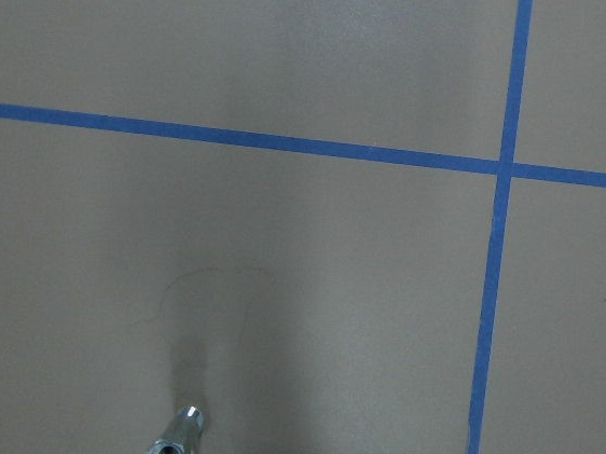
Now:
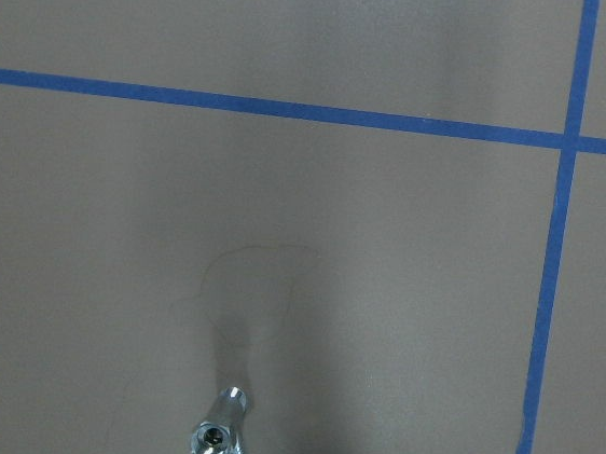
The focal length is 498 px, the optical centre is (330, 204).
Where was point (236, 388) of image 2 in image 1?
[193, 407]
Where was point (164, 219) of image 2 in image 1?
[123, 243]
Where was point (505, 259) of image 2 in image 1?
[448, 277]
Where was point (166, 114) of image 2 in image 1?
[126, 143]
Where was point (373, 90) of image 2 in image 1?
[323, 120]
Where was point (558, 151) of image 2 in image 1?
[494, 177]
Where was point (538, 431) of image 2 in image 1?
[483, 442]
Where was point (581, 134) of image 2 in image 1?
[515, 161]
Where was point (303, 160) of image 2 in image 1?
[258, 185]
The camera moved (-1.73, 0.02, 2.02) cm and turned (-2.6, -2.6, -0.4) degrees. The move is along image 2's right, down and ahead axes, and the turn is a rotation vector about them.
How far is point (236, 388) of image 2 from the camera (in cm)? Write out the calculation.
In image 1: (193, 407)
Lens distortion: small
Corrected for the turn = (193, 407) rotated by (2.6, 2.6, 0.4) degrees = (218, 378)
Parallax in x = 218 - 236 = -18 px
Pixels from centre = 218 - 330 = -112 px
Depth = (focal length × move right - pixels from centre × move ahead) / parallax = (498 × (-1.73) - (-112) × 2.02) / (-18) = (-861.54 - (-226.24)) / (-18) = -635.3 / (-18) = 35.3 cm
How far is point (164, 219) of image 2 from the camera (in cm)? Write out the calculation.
In image 1: (123, 243)
Lens distortion: small
Corrected for the turn = (123, 243) rotated by (2.6, 2.6, 0.4) degrees = (149, 219)
Parallax in x = 149 - 164 = -15 px
Pixels from centre = 149 - 330 = -181 px
Depth = (focal length × move right - pixels from centre × move ahead) / parallax = (498 × (-1.73) - (-181) × 2.02) / (-15) = (-861.54 - (-365.62)) / (-15) = -495.92 / (-15) = 33.1 cm
